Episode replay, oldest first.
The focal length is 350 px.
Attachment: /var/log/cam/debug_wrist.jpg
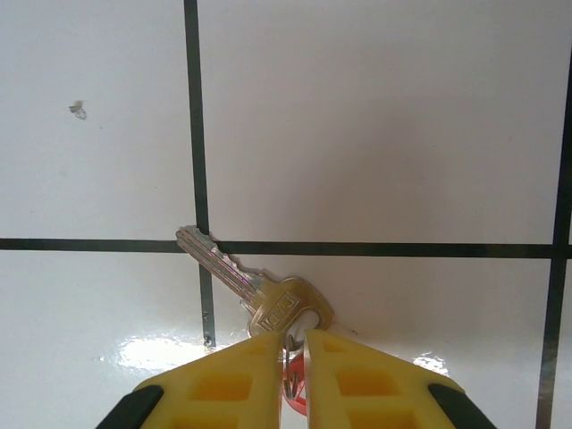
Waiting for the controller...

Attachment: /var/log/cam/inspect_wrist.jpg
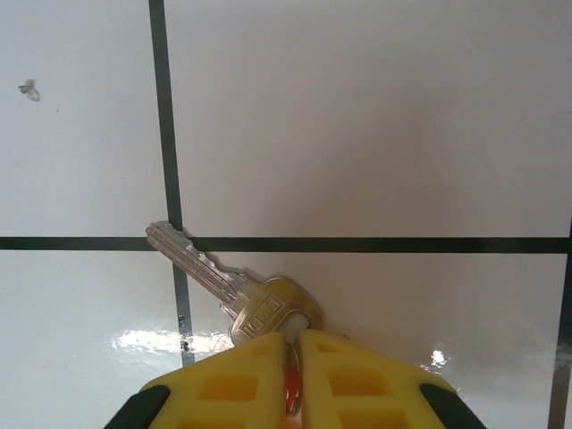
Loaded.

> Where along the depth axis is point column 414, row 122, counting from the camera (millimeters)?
83
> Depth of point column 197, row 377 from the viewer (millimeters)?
68
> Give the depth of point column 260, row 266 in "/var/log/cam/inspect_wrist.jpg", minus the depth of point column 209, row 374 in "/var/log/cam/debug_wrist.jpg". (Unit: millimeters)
25
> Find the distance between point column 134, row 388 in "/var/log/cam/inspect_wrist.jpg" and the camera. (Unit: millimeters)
108
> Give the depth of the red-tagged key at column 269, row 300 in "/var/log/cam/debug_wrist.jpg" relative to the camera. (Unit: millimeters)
107
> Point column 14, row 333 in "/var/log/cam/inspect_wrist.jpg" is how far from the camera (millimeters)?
110
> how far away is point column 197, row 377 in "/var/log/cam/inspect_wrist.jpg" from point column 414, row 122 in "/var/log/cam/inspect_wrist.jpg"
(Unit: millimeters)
73
